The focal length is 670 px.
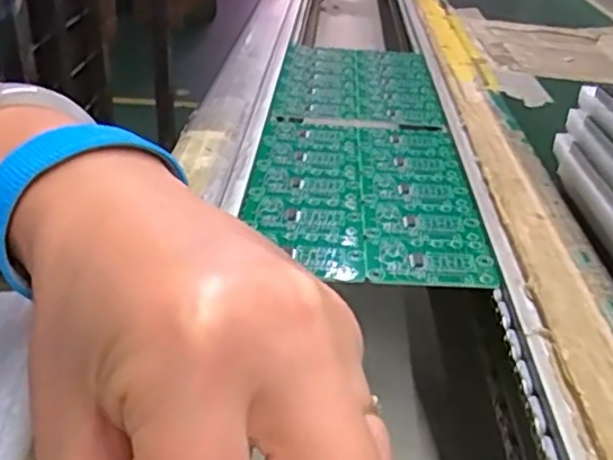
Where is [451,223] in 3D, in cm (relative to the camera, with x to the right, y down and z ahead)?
(7.7, -0.4, 35.3)

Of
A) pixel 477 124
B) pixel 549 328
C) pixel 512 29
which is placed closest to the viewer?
pixel 549 328

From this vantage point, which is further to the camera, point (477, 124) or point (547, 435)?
point (477, 124)

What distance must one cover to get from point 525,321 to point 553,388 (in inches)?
1.47

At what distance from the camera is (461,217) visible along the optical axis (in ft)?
1.176

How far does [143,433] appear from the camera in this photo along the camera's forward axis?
0.445ft

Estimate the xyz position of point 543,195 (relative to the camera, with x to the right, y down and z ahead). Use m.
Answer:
(0.131, -0.019, 0.361)

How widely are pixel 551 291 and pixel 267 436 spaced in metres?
0.179

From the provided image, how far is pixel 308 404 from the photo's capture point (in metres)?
0.144

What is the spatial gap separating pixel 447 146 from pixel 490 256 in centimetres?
13.3

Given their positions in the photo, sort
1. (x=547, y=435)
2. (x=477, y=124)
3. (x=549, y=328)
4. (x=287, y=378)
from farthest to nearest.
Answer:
(x=477, y=124)
(x=549, y=328)
(x=547, y=435)
(x=287, y=378)

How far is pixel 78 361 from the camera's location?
15.4 cm

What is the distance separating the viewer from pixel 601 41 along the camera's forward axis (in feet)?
2.424

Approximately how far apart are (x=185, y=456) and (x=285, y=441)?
0.022 meters

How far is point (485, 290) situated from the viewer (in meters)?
0.306

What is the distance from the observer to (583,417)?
0.227 m

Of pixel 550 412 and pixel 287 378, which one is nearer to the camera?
pixel 287 378

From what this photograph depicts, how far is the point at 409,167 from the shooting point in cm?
41.1

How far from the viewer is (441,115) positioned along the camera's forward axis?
1.604 ft

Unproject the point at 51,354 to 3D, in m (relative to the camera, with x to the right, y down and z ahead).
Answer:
(-0.057, 0.028, 0.163)

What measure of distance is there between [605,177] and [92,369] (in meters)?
0.252

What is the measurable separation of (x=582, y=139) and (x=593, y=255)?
0.236 feet

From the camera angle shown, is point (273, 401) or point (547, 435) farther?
point (547, 435)
